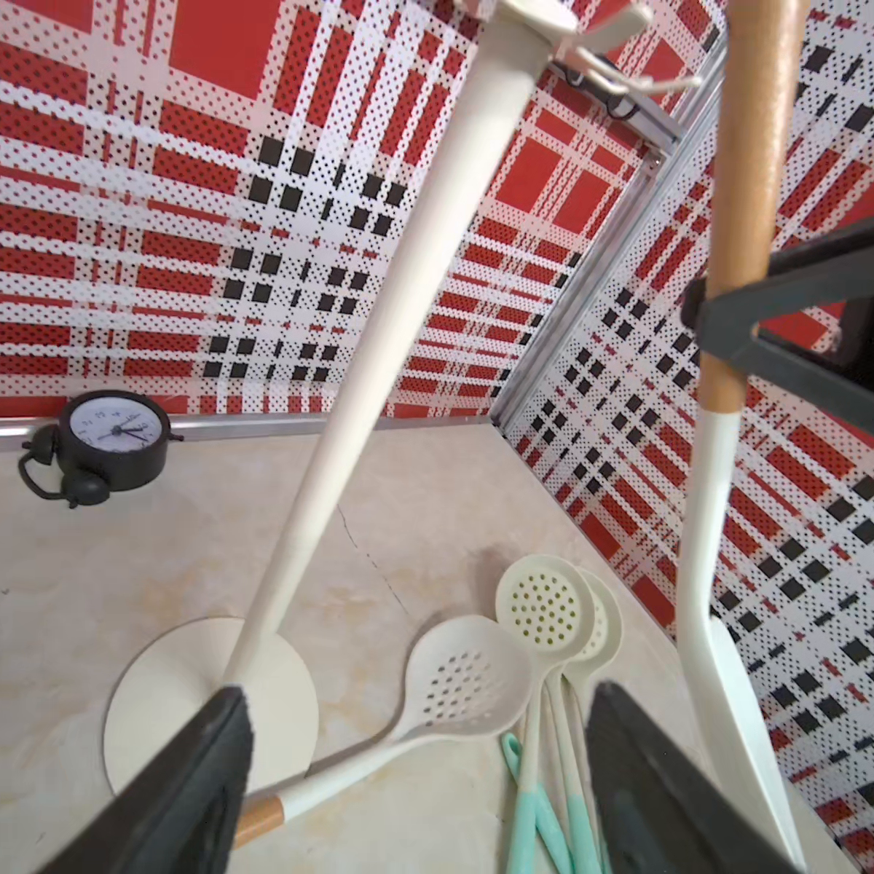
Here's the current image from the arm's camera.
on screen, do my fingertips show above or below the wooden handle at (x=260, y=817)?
above
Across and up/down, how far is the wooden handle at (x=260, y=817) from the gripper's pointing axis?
3.8 inches to the left and 9.9 inches down
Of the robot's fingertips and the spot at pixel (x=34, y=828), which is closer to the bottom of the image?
the spot at pixel (x=34, y=828)
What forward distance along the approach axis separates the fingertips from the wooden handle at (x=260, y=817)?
roughly 4.3 inches
